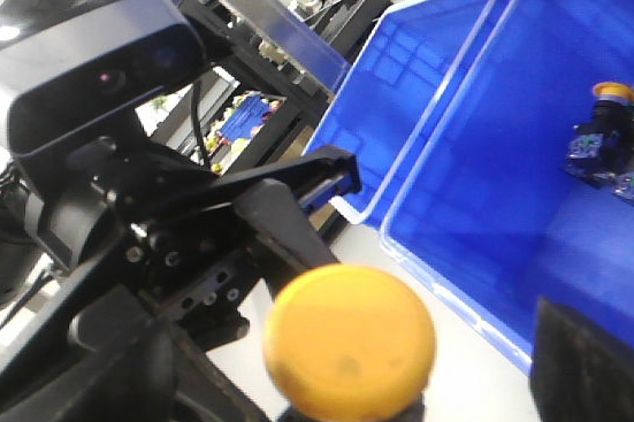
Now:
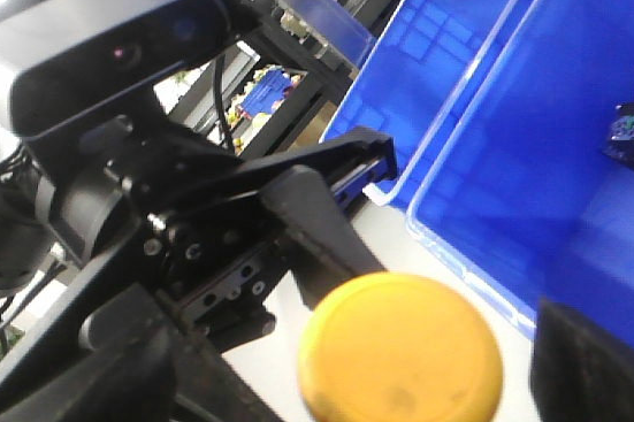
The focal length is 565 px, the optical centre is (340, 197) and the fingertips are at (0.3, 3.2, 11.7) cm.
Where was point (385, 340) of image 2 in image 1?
[334, 317]
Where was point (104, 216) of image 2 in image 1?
[90, 227]
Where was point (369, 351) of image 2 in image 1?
[320, 326]
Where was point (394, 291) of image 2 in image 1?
[345, 279]
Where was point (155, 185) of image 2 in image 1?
[138, 197]
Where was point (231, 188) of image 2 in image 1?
[207, 199]
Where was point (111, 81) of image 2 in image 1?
[97, 103]
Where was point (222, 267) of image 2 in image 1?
[199, 273]
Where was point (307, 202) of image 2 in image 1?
[276, 211]
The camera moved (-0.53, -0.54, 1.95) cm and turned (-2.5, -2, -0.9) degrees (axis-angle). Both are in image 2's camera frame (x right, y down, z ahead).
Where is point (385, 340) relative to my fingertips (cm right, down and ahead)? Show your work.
Match in image 1: (334, 317)
Lens distortion: small
Corrected for the turn = (334, 317) rotated by (2.5, 2, 0.9) degrees = (352, 292)
Disparity in y = 292 - 340 = -48 px
Pixels from centre = 292 - 197 = 95 px
Depth = (focal length * move down - pixels from centre * move ahead) / disparity = (565 * (-0.54) - 95 * 1.95) / (-48) = (-305.1 - 185.25) / (-48) = -490.35 / (-48) = 10.2 cm
Right of the camera = (x - centre x) * depth / focal length = (385 - 340) * 10.2 / 565 = 0.8 cm
Down from the camera = (y - centre y) * depth / focal length = (340 - 197) * 10.2 / 565 = 2.6 cm
Offset = (right, down, depth) - fingertips = (0.8, 2.6, 10.2) - (0.3, 3.2, 11.7) = (0.5, -0.6, -1.5) cm
Between the fingers? maybe
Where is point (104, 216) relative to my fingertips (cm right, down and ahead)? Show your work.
Match in image 1: (90, 227)
Lens distortion: small
Corrected for the turn = (90, 227) rotated by (2.5, 2, 0.9) degrees = (113, 198)
Disparity in y = 198 - 216 = -18 px
Pixels from centre = 198 - 197 = 1 px
Depth = (focal length * move down - pixels from centre * move ahead) / disparity = (565 * (-0.54) - 1 * 1.95) / (-18) = (-305.1 - 1.95) / (-18) = -307.05 / (-18) = 17.1 cm
Right of the camera = (x - centre x) * depth / focal length = (104 - 340) * 17.1 / 565 = -7.1 cm
Down from the camera = (y - centre y) * depth / focal length = (216 - 197) * 17.1 / 565 = 0.6 cm
Offset = (right, down, depth) - fingertips = (-7.1, 0.6, 17.1) - (0.3, 3.2, 11.7) = (-7.4, -2.6, 5.4) cm
Between the fingers? no
